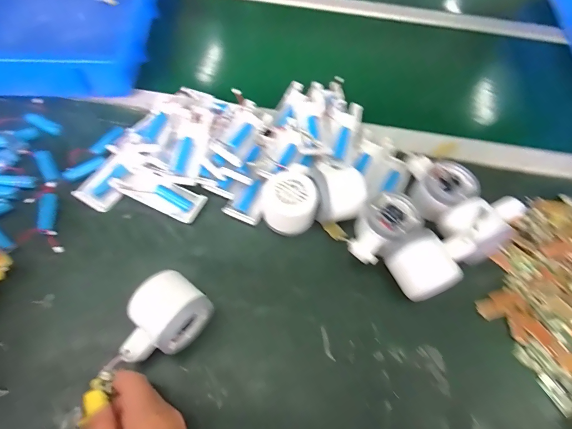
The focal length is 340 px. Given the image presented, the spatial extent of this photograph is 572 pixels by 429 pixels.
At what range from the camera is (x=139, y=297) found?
0.298 metres

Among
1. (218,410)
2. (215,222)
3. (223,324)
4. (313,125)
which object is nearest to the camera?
(218,410)

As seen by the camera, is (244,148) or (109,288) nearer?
(109,288)

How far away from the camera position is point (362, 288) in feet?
1.217

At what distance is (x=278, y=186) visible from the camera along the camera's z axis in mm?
374

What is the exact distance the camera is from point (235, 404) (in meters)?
0.302

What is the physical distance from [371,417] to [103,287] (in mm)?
296

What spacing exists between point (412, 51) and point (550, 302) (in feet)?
3.686

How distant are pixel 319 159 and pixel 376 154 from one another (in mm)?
93

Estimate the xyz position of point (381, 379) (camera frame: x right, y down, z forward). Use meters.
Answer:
(0.091, 0.158, 0.324)

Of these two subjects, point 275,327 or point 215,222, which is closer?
point 275,327

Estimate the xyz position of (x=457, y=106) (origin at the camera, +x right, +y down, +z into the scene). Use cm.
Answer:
(65.5, -41.3, 131.0)

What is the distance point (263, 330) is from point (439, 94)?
4.248ft

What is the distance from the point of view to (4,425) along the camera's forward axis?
0.924 ft

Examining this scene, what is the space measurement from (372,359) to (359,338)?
0.074 ft

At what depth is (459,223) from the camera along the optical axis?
1.235 ft

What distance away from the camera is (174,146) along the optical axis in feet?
1.316

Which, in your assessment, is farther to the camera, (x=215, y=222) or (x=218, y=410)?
(x=215, y=222)

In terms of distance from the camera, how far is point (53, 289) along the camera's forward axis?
1.115 ft

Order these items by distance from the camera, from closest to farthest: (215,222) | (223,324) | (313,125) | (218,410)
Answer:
1. (218,410)
2. (223,324)
3. (215,222)
4. (313,125)

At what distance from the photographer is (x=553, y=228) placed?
414 mm

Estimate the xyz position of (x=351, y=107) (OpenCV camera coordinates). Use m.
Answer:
(0.089, -0.148, 0.466)

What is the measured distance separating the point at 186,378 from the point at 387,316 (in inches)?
8.23
